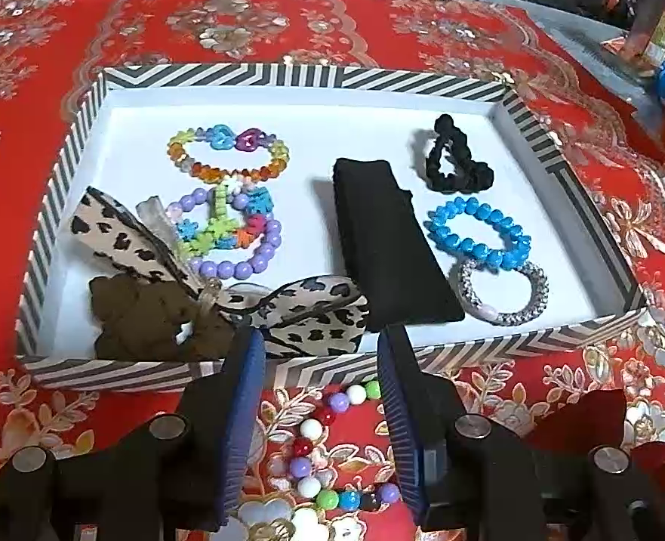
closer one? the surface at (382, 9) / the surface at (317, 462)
the surface at (317, 462)
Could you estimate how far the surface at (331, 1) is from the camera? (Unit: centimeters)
49.5 centimeters
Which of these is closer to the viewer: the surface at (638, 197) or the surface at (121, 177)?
the surface at (121, 177)
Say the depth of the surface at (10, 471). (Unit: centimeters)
6.6 centimeters
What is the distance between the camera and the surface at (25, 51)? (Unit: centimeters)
35.7 centimeters
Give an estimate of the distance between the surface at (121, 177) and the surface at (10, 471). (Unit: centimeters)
24.0 centimeters
